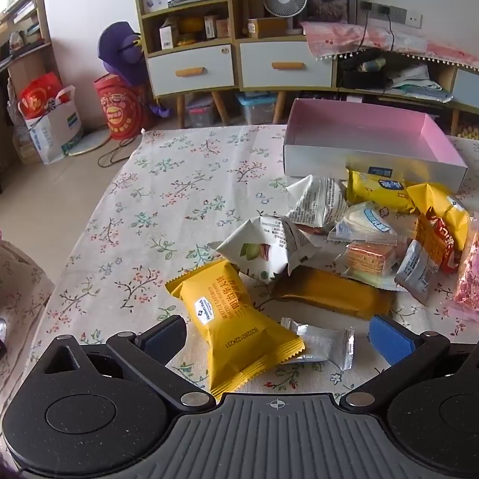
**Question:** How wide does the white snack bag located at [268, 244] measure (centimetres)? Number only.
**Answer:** 5.7

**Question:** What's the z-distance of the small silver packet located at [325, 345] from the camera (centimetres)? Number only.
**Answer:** 19.8

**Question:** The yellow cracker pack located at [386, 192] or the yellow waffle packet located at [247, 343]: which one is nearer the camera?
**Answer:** yellow waffle packet

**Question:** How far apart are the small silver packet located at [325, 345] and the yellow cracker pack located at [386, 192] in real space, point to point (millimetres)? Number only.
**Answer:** 190

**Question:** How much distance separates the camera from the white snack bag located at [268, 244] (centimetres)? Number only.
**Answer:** 23.0

